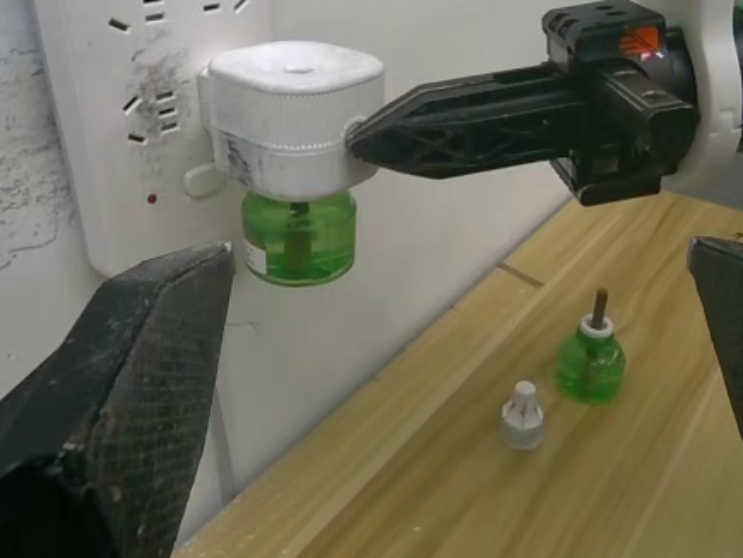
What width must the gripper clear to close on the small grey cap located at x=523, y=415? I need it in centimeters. 2.5 centimeters
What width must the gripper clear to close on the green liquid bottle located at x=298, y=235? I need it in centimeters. 3.6 centimeters
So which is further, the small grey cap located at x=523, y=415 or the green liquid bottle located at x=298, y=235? the small grey cap
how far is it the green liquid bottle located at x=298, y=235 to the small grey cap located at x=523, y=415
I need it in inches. 9.0 inches
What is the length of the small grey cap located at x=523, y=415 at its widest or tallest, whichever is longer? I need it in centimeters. 3.9 centimeters
